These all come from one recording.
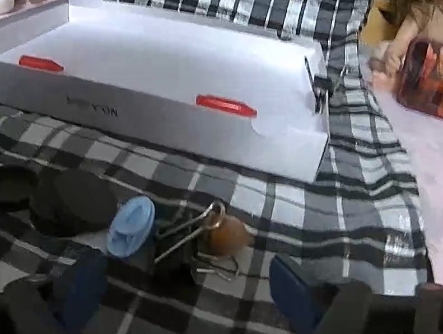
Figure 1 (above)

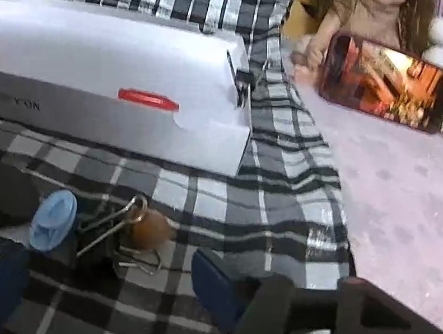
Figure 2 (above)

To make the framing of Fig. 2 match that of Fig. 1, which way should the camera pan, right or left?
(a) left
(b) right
a
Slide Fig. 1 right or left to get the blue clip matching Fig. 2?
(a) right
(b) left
b
